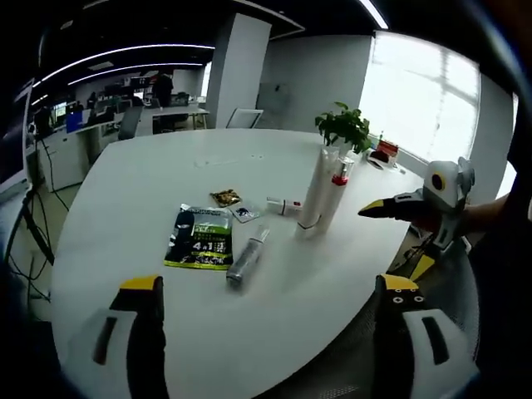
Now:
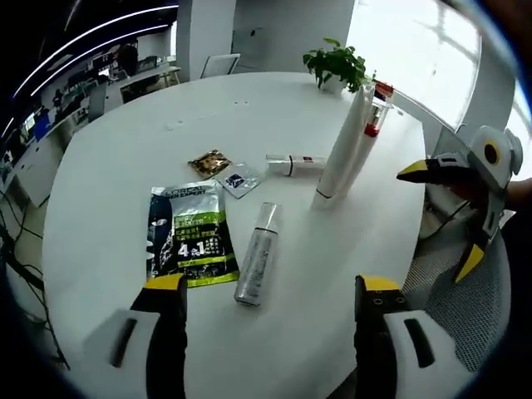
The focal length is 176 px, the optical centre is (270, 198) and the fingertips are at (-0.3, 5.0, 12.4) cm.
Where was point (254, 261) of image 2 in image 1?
[245, 255]
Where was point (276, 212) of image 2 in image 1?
[267, 235]
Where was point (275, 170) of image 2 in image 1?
[272, 209]
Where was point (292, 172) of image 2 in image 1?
[284, 211]
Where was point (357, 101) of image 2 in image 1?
[319, 160]
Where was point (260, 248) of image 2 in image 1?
[251, 249]
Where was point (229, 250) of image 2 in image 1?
[229, 251]
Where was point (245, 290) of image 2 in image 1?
[235, 270]
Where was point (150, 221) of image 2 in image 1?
[176, 224]
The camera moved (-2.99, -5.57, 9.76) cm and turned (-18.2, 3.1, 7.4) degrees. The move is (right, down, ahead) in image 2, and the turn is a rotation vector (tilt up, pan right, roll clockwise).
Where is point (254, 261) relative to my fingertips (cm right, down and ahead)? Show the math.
Match in image 1: (245, 255)
Lens distortion: small
Without the rotation = (245, 255) rotated by (18.2, -3.1, -7.4) degrees = (240, 201)
Disparity in y = 201 - 261 = -60 px
Pixels from centre = 201 - 198 = 3 px
Depth = (focal length · move down - pixels from centre · move ahead) / disparity = (176 · (-5.57) - 3 · 9.76) / (-60) = (-980.32 - 29.28) / (-60) = -1009.6 / (-60) = 16.8 cm
Right of the camera ≈ -1.5 cm
Down from the camera ≈ 6.3 cm
From the fingertips = (right, down, depth) - fingertips = (-1.5, 6.3, 16.8) - (-0.3, 5.0, 12.4) = (-1.2, 1.3, 4.4) cm
If I closed now, would that point be between the fingertips? no
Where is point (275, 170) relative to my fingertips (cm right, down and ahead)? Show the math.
Match in image 1: (272, 209)
Lens distortion: small
Without the rotation = (272, 209) rotated by (18.2, -3.1, -7.4) degrees = (260, 152)
Disparity in y = 152 - 170 = -18 px
Pixels from centre = 152 - 198 = -46 px
Depth = (focal length · move down - pixels from centre · move ahead) / disparity = (176 · (-5.57) - (-46) · 9.76) / (-18) = (-980.32 - (-448.96)) / (-18) = -531.36 / (-18) = 29.5 cm
Right of the camera = (x - centre x) · depth / focal length = (275 - 270) · 29.5 / 176 = 0.8 cm
Down from the camera = (y - centre y) · depth / focal length = (170 - 198) · 29.5 / 176 = -4.7 cm
From the fingertips = (right, down, depth) - fingertips = (0.8, -4.7, 29.5) - (-0.3, 5.0, 12.4) = (1.1, -9.7, 17.1) cm
If I closed now, would that point be between the fingertips? no
